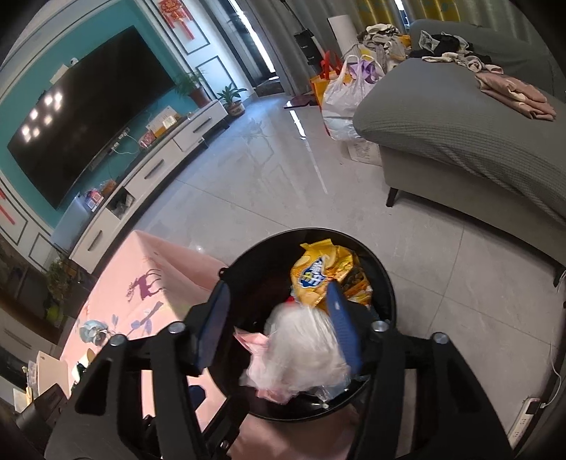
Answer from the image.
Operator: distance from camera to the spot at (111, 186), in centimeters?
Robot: 145.7 cm
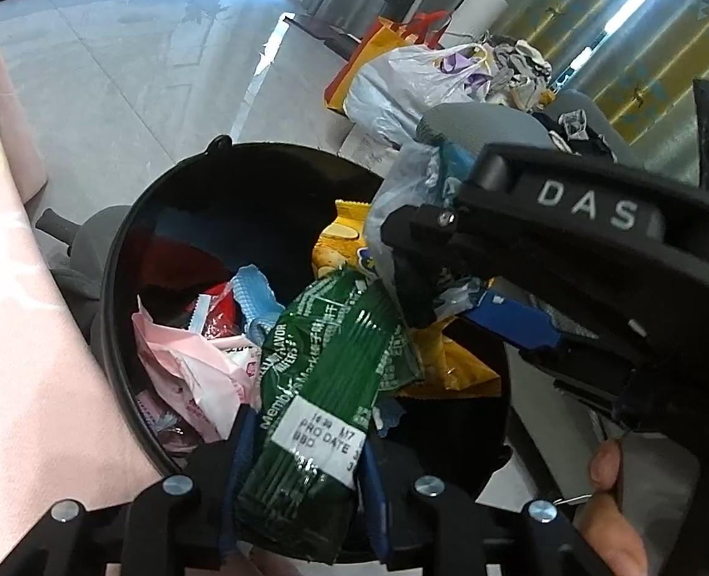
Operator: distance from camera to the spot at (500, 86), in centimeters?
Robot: 98.2 cm
